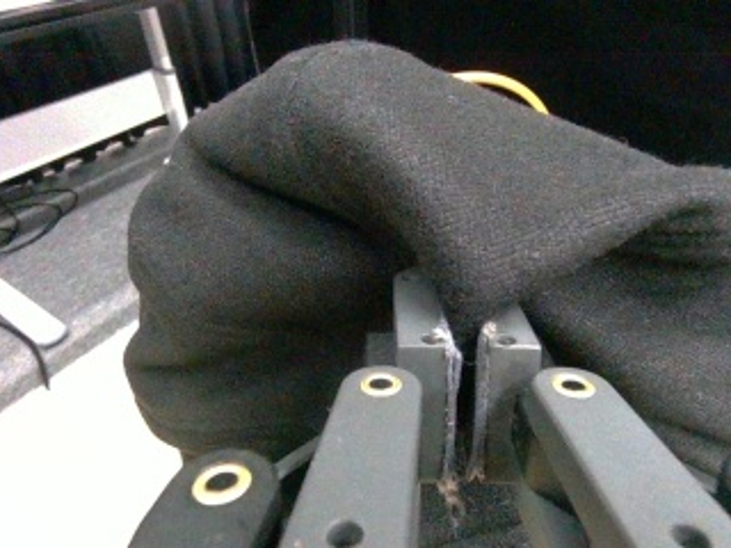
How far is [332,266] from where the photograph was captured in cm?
10.8

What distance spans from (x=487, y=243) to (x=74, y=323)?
1531 millimetres

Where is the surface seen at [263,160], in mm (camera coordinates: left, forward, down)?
(21, 105, -23)

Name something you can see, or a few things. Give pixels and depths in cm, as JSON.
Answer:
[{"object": "cap", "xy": [467, 218], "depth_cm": 8.3}]

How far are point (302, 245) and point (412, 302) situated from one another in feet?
0.099

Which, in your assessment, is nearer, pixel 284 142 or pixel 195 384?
pixel 284 142

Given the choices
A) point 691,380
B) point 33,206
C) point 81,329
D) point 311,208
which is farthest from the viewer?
point 33,206

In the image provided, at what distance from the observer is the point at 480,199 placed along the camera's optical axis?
8.4 cm

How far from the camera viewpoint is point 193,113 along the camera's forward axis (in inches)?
88.50

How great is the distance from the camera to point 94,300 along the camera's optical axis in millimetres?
1447

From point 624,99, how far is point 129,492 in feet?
3.935

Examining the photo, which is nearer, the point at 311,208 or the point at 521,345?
the point at 521,345

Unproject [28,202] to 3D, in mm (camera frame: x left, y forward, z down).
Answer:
(1168, 1806, -251)

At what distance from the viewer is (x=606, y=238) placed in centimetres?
8.0

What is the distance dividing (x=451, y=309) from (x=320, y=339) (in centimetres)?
5.5

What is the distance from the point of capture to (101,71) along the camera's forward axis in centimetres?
189.5

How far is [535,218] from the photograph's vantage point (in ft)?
0.269

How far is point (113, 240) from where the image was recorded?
1639 millimetres
